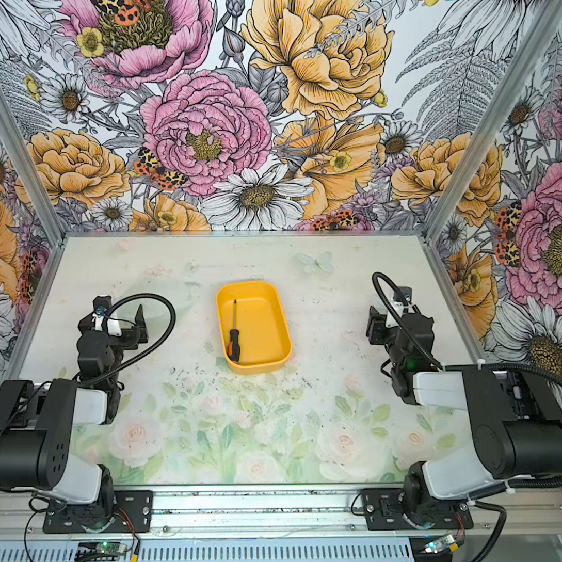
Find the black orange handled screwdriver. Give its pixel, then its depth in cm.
(234, 353), 94.5 cm
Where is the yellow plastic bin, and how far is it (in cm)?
(256, 309), 105.6 cm
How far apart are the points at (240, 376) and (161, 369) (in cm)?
19.4
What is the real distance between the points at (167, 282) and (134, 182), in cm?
30.2
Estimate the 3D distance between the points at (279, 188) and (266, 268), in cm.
23.8
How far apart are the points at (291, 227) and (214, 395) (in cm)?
61.1
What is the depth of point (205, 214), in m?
1.23
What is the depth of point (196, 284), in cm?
111.6
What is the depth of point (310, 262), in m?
1.17
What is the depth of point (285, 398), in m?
0.91
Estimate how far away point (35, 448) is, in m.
0.45
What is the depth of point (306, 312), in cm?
107.1
